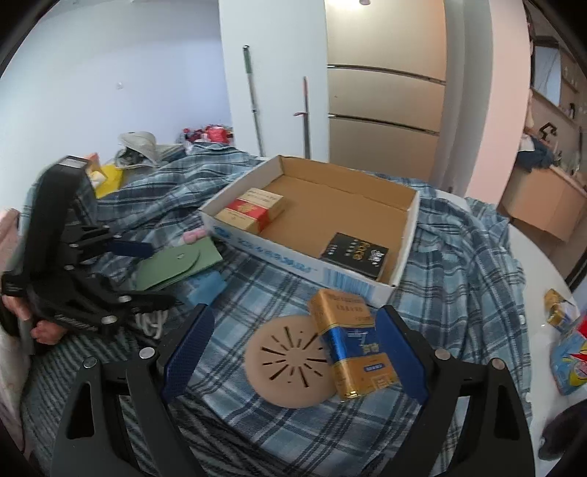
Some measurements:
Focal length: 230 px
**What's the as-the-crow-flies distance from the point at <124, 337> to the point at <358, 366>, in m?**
0.200 m.

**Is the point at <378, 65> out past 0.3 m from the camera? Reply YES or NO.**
YES.

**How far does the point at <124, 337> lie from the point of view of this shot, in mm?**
153 mm.

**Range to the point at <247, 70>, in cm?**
128.0 cm.

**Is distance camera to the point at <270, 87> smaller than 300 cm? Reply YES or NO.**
YES.

